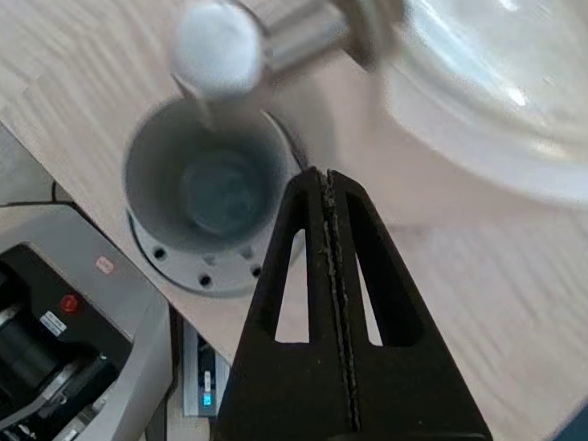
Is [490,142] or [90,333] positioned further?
[90,333]

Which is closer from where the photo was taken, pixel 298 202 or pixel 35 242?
pixel 298 202

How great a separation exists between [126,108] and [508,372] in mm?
341

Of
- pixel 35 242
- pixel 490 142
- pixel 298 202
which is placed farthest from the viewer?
pixel 35 242

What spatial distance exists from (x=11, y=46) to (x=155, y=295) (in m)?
0.589

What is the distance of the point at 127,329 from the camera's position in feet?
2.896

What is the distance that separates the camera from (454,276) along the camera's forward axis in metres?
0.392

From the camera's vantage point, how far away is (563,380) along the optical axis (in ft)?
1.300

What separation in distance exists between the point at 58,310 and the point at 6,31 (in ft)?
2.058

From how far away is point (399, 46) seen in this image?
14.4 centimetres

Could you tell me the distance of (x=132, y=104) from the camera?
14.28 inches

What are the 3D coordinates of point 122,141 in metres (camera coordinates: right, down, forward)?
(-0.123, -0.056, 0.363)

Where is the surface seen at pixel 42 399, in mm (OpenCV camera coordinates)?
(-447, 317, 899)

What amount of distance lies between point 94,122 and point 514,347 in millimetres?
350

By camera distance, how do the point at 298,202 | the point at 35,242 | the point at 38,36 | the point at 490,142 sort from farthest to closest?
1. the point at 35,242
2. the point at 38,36
3. the point at 490,142
4. the point at 298,202

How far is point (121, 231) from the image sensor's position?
1.197 feet

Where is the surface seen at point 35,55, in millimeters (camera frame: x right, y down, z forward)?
(-185, -117, 357)

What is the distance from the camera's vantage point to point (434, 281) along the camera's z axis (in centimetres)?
39.1

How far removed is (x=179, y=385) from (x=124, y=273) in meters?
0.305

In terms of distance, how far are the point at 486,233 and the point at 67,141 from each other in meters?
0.315

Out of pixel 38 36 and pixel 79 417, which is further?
pixel 79 417

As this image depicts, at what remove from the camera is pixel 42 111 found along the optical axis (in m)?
0.357

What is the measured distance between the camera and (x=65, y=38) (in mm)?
359
